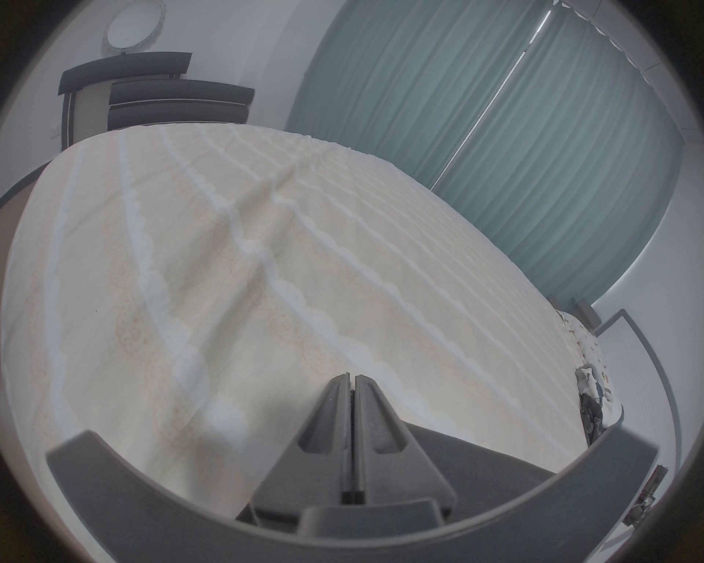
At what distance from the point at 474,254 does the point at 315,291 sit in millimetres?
491

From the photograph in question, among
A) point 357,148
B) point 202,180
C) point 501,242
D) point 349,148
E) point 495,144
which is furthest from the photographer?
point 357,148

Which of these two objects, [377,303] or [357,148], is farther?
[357,148]

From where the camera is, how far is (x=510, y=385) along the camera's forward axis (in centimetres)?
16.7

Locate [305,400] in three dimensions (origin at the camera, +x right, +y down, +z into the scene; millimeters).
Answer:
(-23, 61, 86)

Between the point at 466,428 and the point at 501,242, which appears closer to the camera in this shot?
the point at 466,428

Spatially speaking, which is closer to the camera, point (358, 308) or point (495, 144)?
point (358, 308)

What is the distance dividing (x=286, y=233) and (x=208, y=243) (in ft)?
0.22

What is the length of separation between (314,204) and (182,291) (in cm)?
17.6

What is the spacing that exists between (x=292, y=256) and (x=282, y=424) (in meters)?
0.12

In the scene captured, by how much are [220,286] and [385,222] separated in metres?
0.25

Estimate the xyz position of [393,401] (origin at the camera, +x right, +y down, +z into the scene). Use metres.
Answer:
(0.026, 0.074, 0.106)

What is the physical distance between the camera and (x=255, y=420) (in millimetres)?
69

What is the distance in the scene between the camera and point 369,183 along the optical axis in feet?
1.39

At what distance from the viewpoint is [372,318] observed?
0.14 metres

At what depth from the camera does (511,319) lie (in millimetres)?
296

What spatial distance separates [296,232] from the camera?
170mm

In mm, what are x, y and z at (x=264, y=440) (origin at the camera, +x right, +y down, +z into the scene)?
(-39, 71, 65)

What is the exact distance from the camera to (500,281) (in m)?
0.43

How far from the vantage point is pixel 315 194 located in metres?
0.24

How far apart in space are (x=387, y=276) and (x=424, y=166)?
1.47m

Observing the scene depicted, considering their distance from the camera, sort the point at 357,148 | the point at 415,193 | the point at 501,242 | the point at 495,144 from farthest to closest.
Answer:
1. the point at 357,148
2. the point at 501,242
3. the point at 495,144
4. the point at 415,193

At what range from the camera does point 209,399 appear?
0.211 ft
